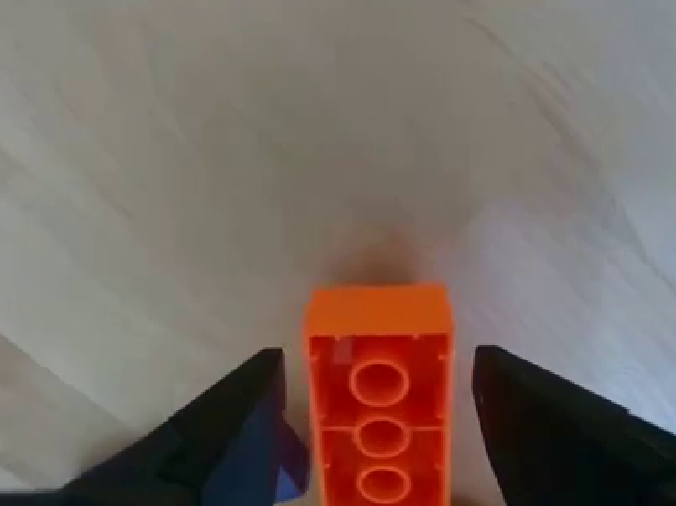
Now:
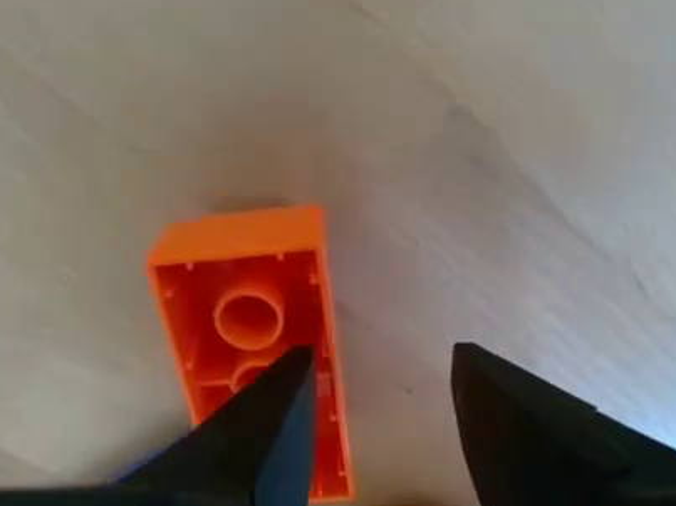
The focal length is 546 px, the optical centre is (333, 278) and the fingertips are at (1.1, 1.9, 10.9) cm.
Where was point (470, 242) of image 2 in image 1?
[561, 272]
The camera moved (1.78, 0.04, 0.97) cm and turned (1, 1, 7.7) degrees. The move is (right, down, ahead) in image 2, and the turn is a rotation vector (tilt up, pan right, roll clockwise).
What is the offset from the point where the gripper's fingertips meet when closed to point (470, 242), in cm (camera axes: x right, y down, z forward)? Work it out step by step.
In image 1: (561, 272)
Lens distortion: small
Corrected for the turn = (561, 272) rotated by (-1, -1, -7.7) degrees = (548, 252)
Parallax in x = 548 - 470 = 78 px
Pixels from centre = 548 - 333 = 215 px
Depth = (focal length · move right - pixels from centre · move ahead) / parallax = (546 · 1.78 - 215 · 0.97) / 78 = (971.88 - 208.55) / 78 = 763.33 / 78 = 9.8 cm
Right of the camera = (x - centre x) · depth / focal length = (470 - 333) · 9.8 / 546 = 2.5 cm
Down from the camera = (y - centre y) · depth / focal length = (242 - 278) · 9.8 / 546 = -0.6 cm
Offset = (right, down, depth) - fingertips = (2.5, -0.6, 9.8) - (1.1, 1.9, 10.9) = (1.4, -2.5, -1.1) cm
Between the fingers? no
